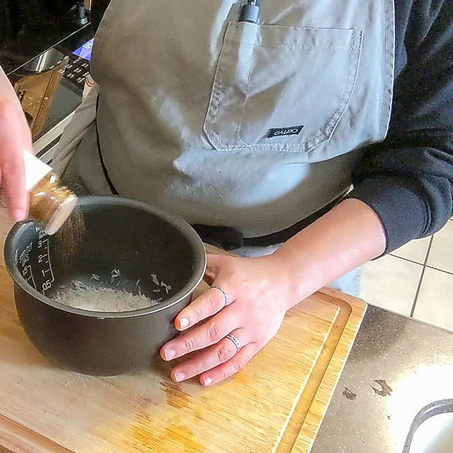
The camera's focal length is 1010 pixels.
depth from camera for the pot rim near x=114, y=314
[A] 470 millimetres [B] 865 millimetres
B
Between the point at x=228, y=235 and the point at x=232, y=368, which is further from where the shot was taken?
[A] the point at x=228, y=235 [B] the point at x=232, y=368
A
If I'm looking through this camera, how far away is the point at x=430, y=180?
[A] 701 millimetres [B] 1485 millimetres [C] 1021 millimetres
C
Give me the depth of the point at x=293, y=48.
[A] 986 millimetres [B] 577 millimetres [C] 338 millimetres
A
how far is the pot rim near x=114, y=314 from the point at x=293, y=48 in real life
[A] 329 millimetres [B] 600 millimetres [C] 1997 millimetres [D] 1095 millimetres
A
Measure the straight-line distance from the point at x=430, y=180 to the point at x=228, y=235.
[A] 222 millimetres [B] 78 millimetres [C] 131 millimetres [D] 376 millimetres
A
